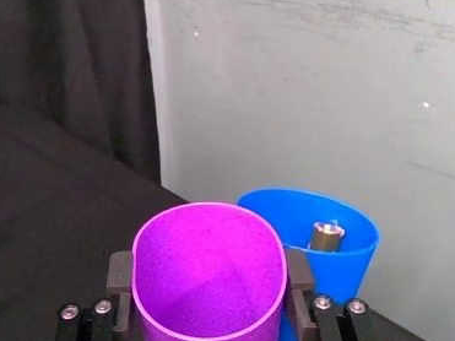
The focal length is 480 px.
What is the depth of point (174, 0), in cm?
87.3
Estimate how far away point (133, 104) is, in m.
0.942
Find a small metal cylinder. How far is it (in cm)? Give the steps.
Position in the image: (326, 234)
Endpoints: (312, 234), (341, 240)
Size in the image = √((341 - 312)² + (240 - 234)²) = 30 px
Actual size ≈ 1.7 cm
Depth = focal length × actual size / size in the image = 480 × 1.7 / 30 = 27.2 cm
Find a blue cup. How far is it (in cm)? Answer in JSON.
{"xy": [291, 210], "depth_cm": 31.5}
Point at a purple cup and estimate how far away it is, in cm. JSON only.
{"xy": [210, 270], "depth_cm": 17.6}
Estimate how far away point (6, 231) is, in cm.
52.3
